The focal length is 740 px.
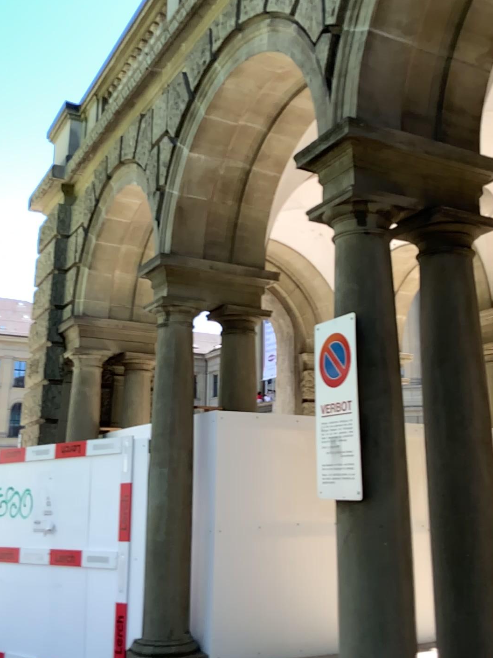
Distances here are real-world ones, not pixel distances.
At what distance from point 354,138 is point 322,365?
4.51 ft

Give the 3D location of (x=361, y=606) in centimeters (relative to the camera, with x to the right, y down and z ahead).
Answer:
(60, 144, 393)

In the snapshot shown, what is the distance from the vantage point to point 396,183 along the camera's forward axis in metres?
4.56

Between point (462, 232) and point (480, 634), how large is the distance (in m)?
2.33

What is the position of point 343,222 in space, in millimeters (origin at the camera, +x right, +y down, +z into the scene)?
(585, -640, 4408)

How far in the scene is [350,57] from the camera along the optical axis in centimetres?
448

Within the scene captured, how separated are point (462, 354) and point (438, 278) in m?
0.51

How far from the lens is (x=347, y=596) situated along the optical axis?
3.98m

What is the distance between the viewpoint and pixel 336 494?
4047mm

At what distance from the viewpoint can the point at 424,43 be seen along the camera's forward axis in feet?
15.1

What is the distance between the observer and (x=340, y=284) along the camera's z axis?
4365 millimetres

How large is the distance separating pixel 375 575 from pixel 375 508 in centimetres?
33

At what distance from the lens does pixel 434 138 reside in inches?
187

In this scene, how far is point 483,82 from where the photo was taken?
15.9ft

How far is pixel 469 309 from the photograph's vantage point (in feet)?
15.1

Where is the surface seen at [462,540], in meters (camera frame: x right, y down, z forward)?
(1.23, 1.20, 4.27)

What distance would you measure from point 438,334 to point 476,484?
93 centimetres
